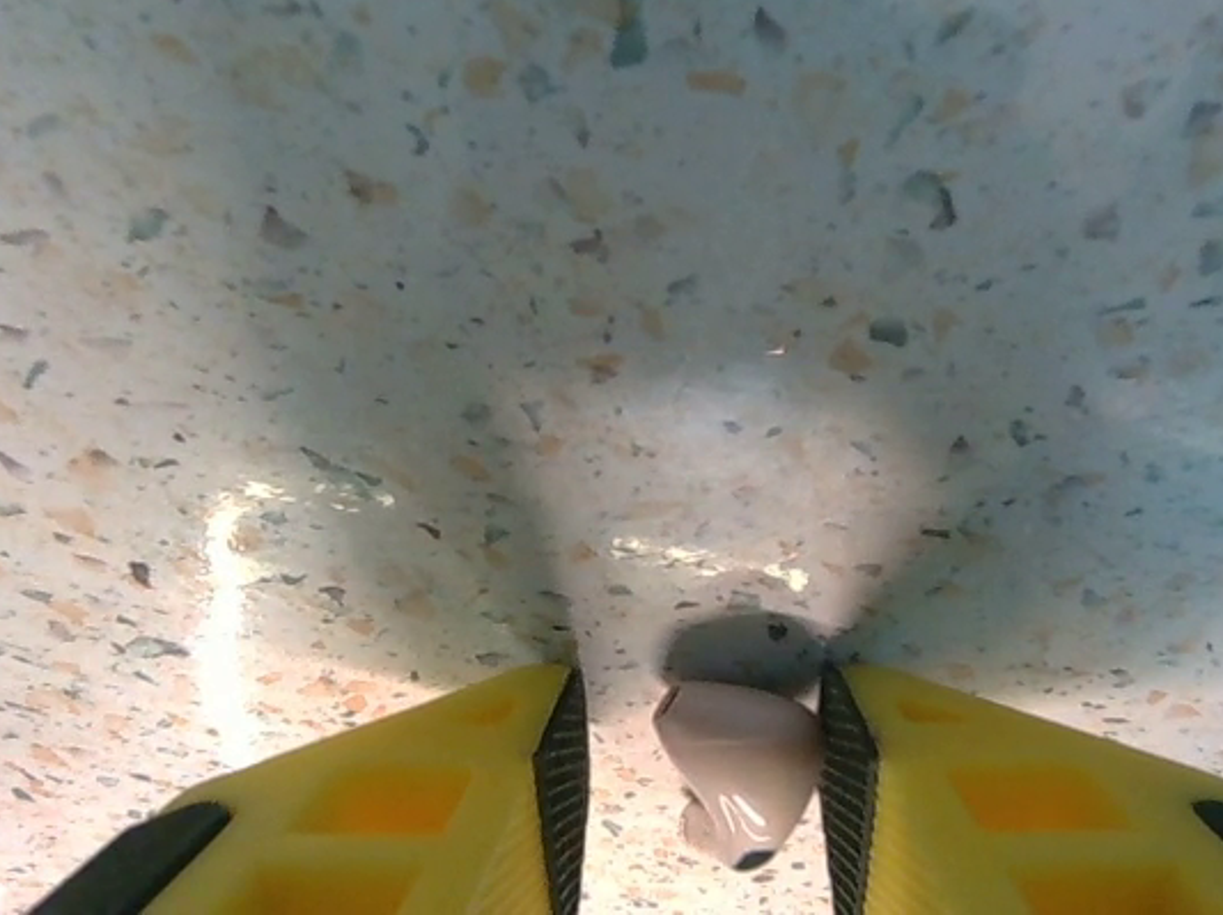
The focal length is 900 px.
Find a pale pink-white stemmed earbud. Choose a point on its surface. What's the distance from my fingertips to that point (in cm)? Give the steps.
Where the fingertips would meet: at (702, 707), depth ≈ 9.3 cm
Pale pink-white stemmed earbud: at (744, 748), depth ≈ 8.2 cm
Forward = object depth - fingertip depth = 8.2 - 9.3 = -1.1 cm
Right of the fingertips ≈ 0.4 cm
Down from the fingertips ≈ 0.0 cm
Distance = sqrt(forward^2 + right^2 + down^2) = sqrt((-1.1)^2 + 0.4^2 + 0.0^2) = 1.2 cm
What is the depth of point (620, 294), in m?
0.063
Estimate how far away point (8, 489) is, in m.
0.076
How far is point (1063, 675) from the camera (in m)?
0.089
